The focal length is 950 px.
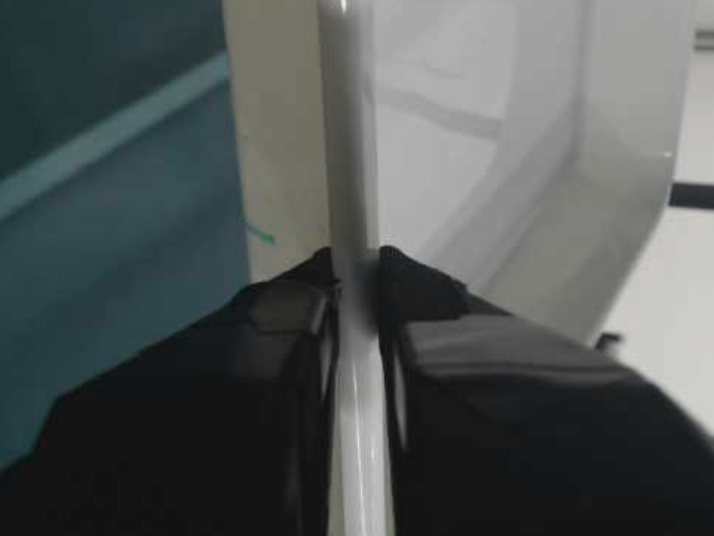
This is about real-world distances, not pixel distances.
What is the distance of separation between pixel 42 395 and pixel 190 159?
0.360ft

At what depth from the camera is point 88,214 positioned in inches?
13.32

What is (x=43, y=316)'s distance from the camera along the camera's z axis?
0.33m

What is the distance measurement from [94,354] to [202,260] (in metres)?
0.07

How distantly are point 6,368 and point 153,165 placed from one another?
0.312 ft

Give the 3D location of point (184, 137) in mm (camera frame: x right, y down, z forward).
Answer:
(-69, -52, 376)

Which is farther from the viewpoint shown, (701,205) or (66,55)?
(701,205)

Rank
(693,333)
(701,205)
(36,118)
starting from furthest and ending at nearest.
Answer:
(693,333) > (701,205) > (36,118)

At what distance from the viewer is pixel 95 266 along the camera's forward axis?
13.56 inches

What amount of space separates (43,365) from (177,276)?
0.234ft

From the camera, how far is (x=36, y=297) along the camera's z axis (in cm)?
32.3

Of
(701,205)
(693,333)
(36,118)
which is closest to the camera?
(36,118)

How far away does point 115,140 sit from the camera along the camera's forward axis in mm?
345

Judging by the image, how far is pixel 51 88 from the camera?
0.32 meters

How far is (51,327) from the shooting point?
1.083ft

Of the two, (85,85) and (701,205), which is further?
(701,205)

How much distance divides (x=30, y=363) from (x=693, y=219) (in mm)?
1289

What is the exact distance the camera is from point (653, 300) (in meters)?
1.54

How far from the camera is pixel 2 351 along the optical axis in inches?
12.34

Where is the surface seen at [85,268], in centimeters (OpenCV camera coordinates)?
(-9.8, 0.0, 34.0)

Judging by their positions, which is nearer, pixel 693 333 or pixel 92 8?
pixel 92 8

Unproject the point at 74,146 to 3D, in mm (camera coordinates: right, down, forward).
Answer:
(-99, -43, 329)
